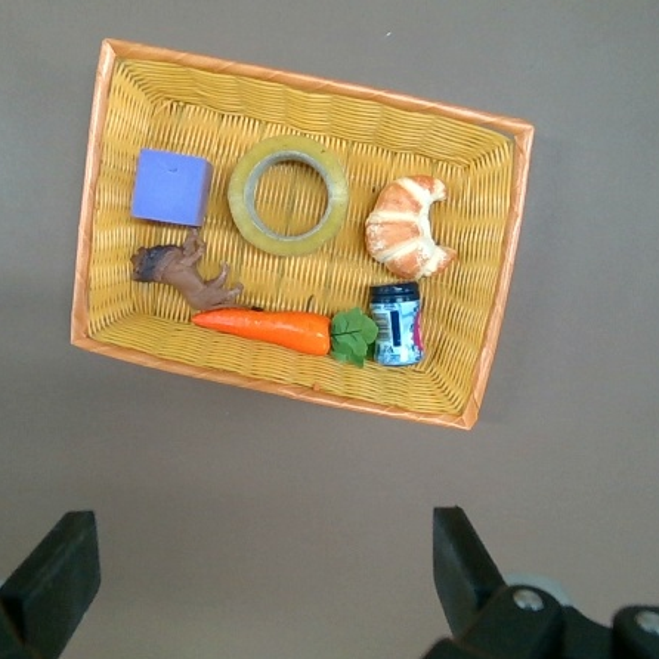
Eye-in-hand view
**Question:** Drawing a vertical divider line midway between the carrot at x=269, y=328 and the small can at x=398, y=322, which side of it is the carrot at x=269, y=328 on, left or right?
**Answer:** left

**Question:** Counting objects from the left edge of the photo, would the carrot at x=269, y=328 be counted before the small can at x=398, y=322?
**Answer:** yes

